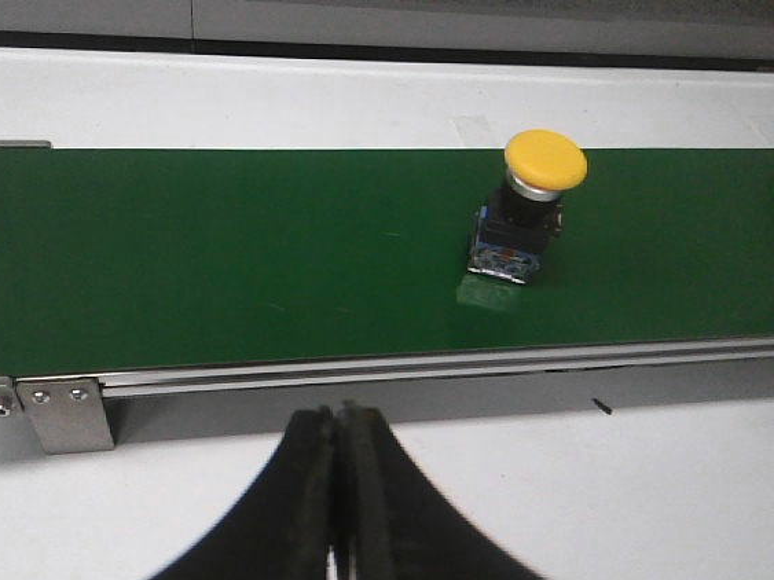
What would you say the width of the yellow button seen at (x=543, y=158) is? Use inches. Answer: Maybe 1.4 inches.
How far away does the yellow button seen at (x=543, y=158) sit from the point where this was shot? Use inches. Answer: Looks like 12.0 inches.
